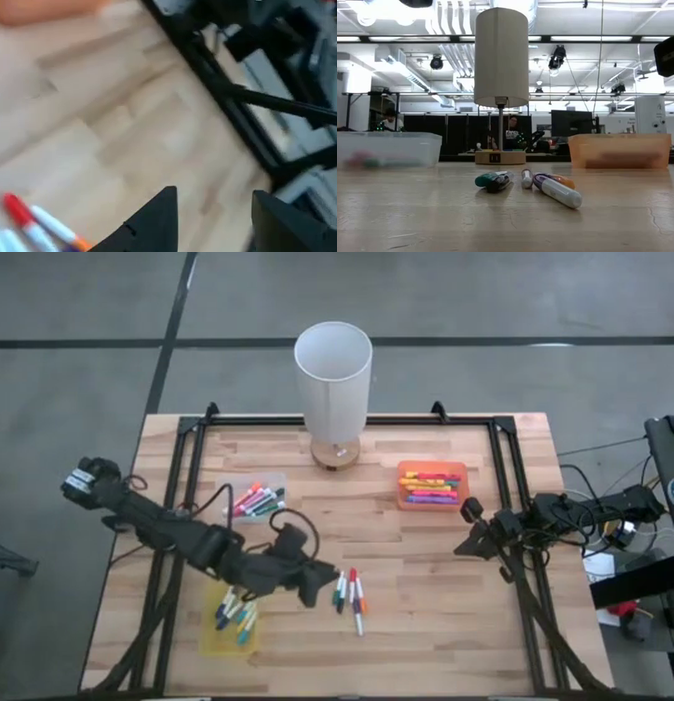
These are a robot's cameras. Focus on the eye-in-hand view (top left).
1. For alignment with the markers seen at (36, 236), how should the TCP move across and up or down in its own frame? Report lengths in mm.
Slide 158 mm to the left and 119 mm down.
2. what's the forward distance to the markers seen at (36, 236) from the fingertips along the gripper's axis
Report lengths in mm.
142 mm ahead.
